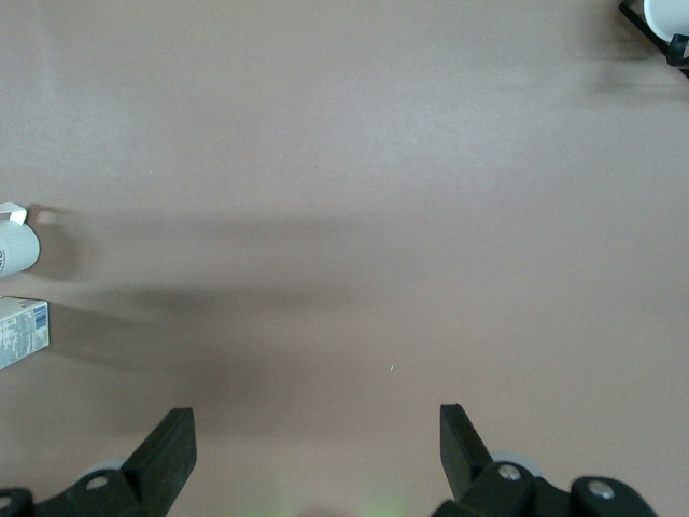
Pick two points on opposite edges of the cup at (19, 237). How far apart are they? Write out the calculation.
Actual size ≈ 9.1 cm
Endpoints: (19, 207), (19, 270)
Size in pixels = 270 - 207 = 63 px
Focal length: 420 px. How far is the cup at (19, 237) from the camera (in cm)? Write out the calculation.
Distance = focal length · actual size / size in pixels = 420 · 9.1 / 63 = 60.7 cm
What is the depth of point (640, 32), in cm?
50.5
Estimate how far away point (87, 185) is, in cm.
58.4
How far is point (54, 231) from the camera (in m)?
0.60
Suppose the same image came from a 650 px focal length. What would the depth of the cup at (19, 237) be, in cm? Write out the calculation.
Distance = focal length · actual size / size in pixels = 650 · 9.1 / 63 = 93.9 cm
